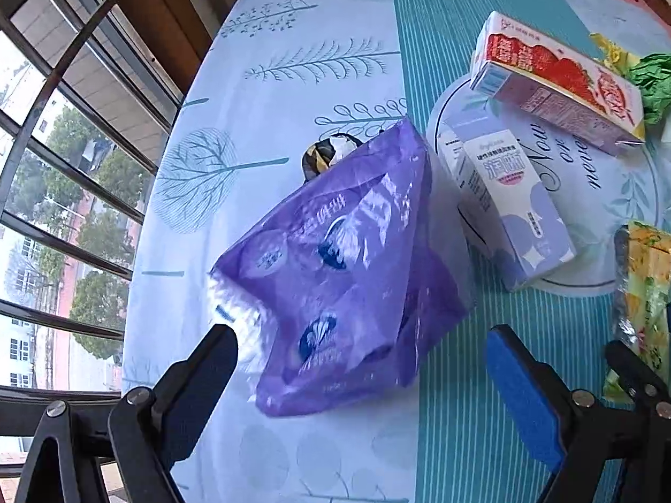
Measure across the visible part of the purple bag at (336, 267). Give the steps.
Actual size ≈ 10.2 cm
Endpoints: (287, 197), (413, 378)
Apparent size = sqrt((413 - 287)^2 + (378 - 197)^2) = 221 px
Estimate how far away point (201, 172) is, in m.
0.241
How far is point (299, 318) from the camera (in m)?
0.146
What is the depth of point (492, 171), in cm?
16.8
